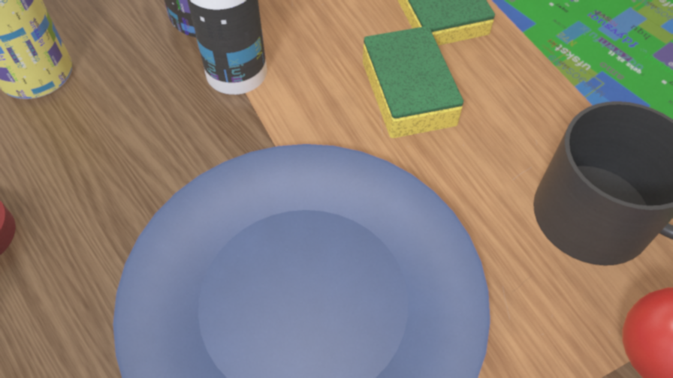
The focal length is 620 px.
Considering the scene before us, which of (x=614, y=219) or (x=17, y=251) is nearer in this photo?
(x=614, y=219)

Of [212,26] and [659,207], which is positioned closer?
[659,207]

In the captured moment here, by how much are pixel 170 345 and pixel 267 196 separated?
0.438 feet

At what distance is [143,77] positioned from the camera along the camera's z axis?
0.57 m

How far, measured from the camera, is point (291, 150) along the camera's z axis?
0.50m

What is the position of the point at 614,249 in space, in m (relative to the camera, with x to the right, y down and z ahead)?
(0.198, 0.043, 0.443)

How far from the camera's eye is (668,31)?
1464 mm

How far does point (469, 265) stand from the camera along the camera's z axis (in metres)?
0.45

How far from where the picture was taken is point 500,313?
44.4 cm

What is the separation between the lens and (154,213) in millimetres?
491

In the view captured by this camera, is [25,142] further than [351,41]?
No

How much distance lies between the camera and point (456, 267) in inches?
17.66

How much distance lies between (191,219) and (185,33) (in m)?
0.21

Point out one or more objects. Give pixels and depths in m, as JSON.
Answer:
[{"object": "sponge", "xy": [411, 82], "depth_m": 0.522}]

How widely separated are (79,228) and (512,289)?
332 millimetres

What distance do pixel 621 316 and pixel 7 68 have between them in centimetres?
52.1

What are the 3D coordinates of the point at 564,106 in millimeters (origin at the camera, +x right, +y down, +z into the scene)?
(202, -73, 550)

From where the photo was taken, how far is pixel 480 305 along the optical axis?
430 millimetres
